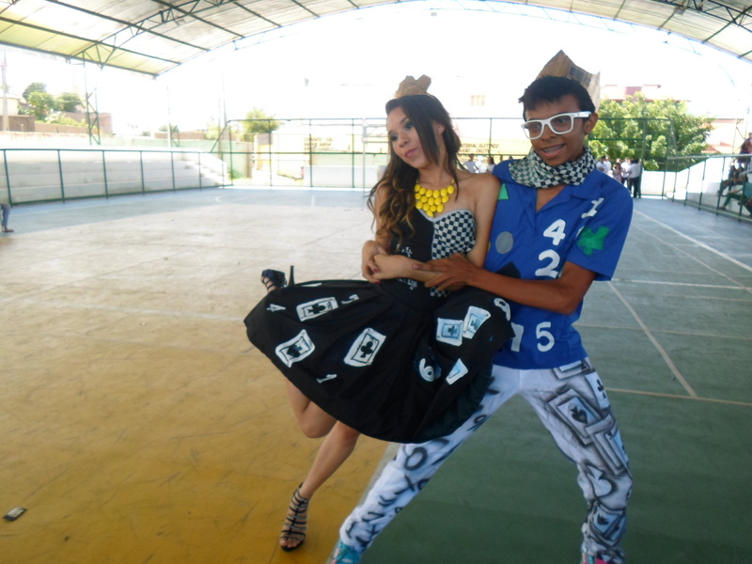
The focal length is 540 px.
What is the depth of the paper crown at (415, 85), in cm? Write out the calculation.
Opposite edges: (397, 87), (431, 83)
True size ≈ 11.0 cm
Size in the image = √((431 − 397)² + (87 − 83)²) = 34 px
Distance = focal length × true size ÷ size in the image = 540 × 11.0 ÷ 34 = 174.7 cm
